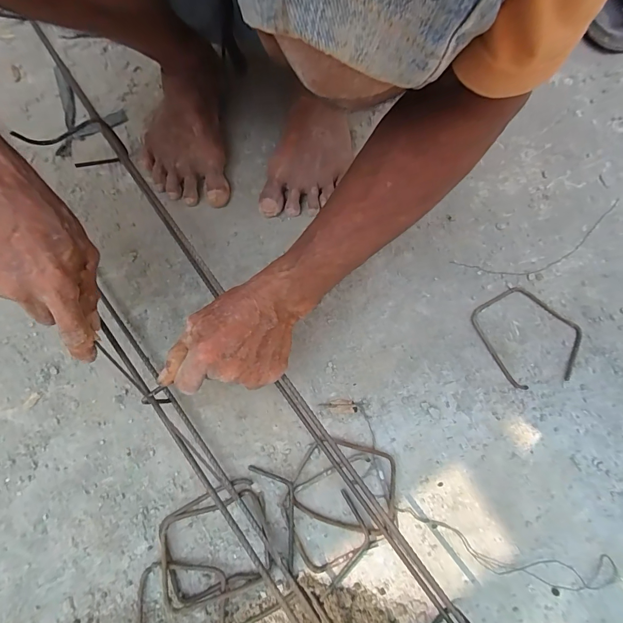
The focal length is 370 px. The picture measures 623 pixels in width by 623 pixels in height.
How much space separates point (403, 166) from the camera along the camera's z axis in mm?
262

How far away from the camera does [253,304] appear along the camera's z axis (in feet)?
0.992

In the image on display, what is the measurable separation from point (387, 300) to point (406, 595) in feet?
0.940

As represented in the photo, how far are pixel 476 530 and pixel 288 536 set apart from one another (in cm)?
18.3

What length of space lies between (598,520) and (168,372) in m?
0.438

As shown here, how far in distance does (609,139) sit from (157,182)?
1.997 feet

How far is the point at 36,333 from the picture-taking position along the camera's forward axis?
39.9 centimetres

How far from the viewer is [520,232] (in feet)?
1.494

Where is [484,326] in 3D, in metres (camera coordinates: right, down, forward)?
(0.197, 0.017, 0.416)

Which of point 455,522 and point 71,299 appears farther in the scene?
point 455,522

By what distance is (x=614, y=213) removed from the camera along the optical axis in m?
0.466

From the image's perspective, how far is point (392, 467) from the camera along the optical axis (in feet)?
1.190

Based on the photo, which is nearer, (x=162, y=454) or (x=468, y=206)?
(x=162, y=454)

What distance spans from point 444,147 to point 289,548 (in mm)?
365

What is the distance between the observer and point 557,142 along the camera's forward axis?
502 mm

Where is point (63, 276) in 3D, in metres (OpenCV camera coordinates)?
(-0.178, -0.025, 0.263)

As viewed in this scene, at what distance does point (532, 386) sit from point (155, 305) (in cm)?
42.4

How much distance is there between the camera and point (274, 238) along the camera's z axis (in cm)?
43.8

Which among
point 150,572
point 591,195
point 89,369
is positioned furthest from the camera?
point 591,195

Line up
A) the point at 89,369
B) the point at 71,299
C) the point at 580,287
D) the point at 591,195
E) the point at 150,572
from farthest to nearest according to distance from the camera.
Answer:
the point at 591,195 → the point at 580,287 → the point at 89,369 → the point at 150,572 → the point at 71,299

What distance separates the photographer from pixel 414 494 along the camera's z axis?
1.187 ft

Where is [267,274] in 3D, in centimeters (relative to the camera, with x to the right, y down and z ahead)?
(-3.7, -3.1, 30.5)

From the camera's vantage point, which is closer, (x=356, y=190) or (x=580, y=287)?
(x=356, y=190)
